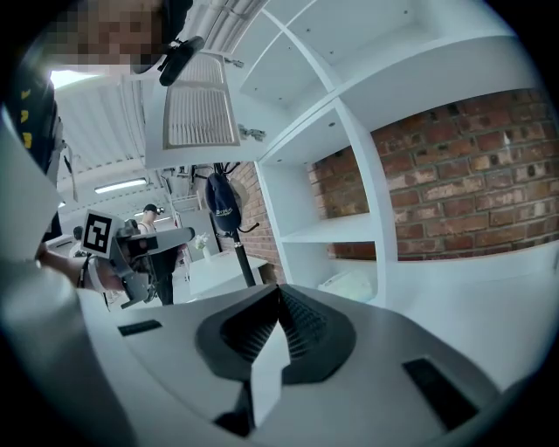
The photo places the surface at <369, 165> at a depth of 18.8 cm.
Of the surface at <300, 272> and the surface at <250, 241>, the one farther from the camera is the surface at <250, 241>.
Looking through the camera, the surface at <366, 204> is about 45.9 cm away.
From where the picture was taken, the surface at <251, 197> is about 107.8 cm away.
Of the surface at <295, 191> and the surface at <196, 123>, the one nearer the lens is the surface at <196, 123>.
